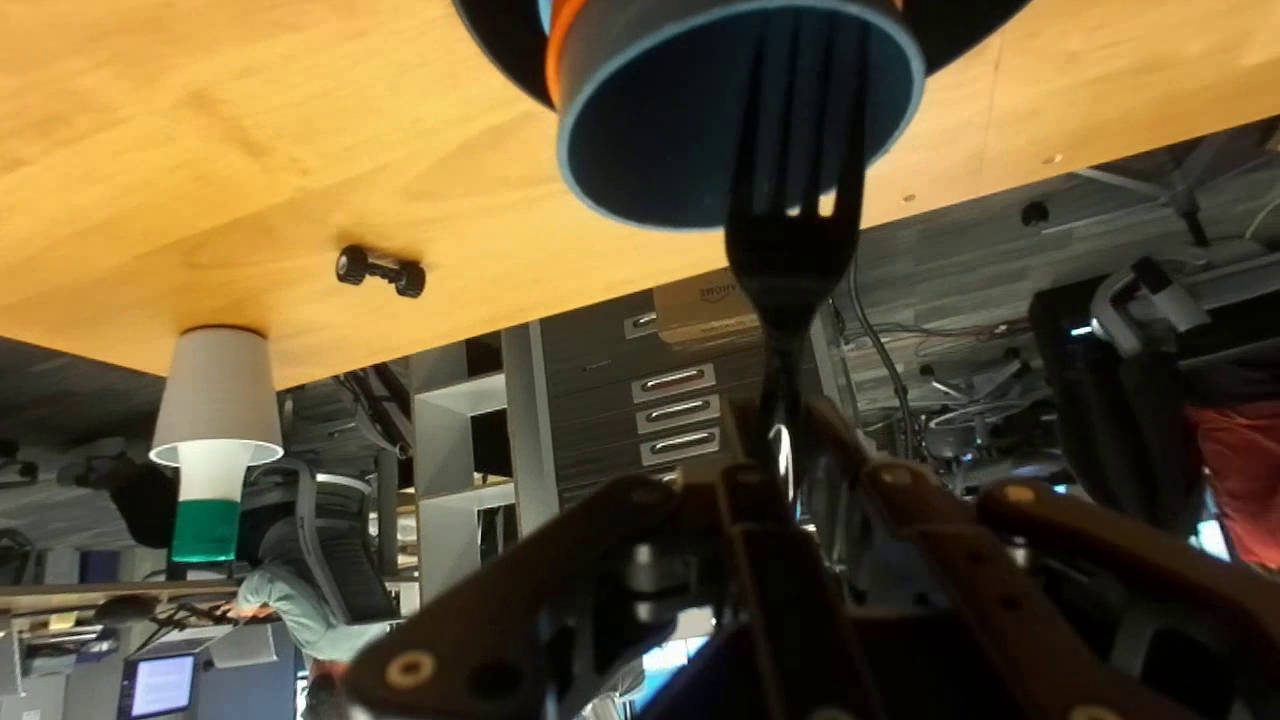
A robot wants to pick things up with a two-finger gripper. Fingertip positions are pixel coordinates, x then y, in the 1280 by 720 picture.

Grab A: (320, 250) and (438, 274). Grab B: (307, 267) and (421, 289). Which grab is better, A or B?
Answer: A

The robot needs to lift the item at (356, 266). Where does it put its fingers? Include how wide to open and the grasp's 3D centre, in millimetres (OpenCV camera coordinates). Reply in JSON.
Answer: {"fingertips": [[326, 250], [433, 275]], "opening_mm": 66, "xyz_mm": [-154, -60, 435]}

